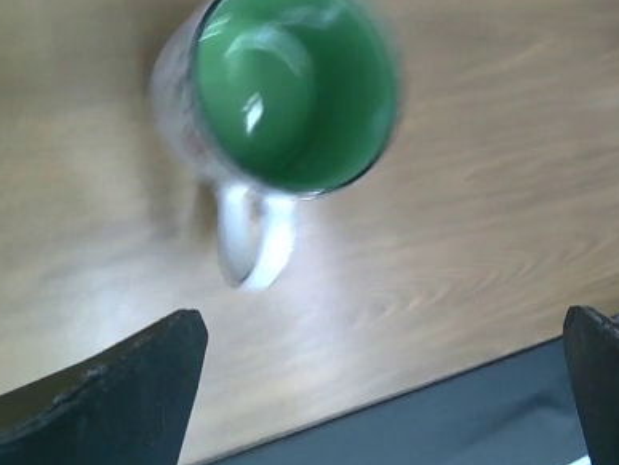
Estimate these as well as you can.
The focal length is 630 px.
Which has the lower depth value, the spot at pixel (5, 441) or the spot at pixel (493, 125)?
The spot at pixel (5, 441)
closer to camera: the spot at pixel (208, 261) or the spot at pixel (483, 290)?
The spot at pixel (208, 261)
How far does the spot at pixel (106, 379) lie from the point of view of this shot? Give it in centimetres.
10.3 centimeters
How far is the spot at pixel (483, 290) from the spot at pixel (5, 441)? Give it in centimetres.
42.3 centimeters
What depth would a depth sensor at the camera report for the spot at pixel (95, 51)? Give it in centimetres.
34.6 centimeters
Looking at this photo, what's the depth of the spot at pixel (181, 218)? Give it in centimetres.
37.4 centimeters
